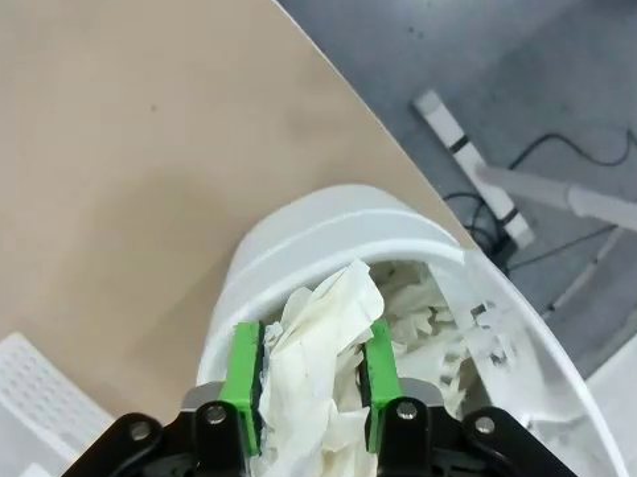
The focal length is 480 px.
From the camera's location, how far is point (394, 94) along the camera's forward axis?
1148mm

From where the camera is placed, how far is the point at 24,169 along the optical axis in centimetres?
27.5

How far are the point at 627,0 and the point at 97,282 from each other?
5.027ft

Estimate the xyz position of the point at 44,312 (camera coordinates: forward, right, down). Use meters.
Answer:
(0.300, -0.194, 0.051)

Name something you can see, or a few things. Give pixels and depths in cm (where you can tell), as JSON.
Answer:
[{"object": "paper wad", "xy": [324, 309], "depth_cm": 13.1}, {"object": "bin", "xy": [327, 210]}]

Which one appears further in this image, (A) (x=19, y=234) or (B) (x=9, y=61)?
(A) (x=19, y=234)

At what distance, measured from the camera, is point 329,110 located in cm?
28.1

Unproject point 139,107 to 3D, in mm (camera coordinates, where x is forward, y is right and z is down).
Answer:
(272, -109, -79)

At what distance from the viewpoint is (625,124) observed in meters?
1.207

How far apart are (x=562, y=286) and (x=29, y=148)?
1.411 metres

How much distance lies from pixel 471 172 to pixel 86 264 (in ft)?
3.451

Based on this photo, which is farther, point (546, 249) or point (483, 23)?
point (546, 249)

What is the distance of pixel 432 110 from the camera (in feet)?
3.718

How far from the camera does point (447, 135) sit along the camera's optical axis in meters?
1.148

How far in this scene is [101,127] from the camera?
27.3 cm

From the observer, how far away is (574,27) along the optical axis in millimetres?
1126

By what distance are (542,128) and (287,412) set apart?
128.4 cm

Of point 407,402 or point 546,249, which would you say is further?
point 546,249
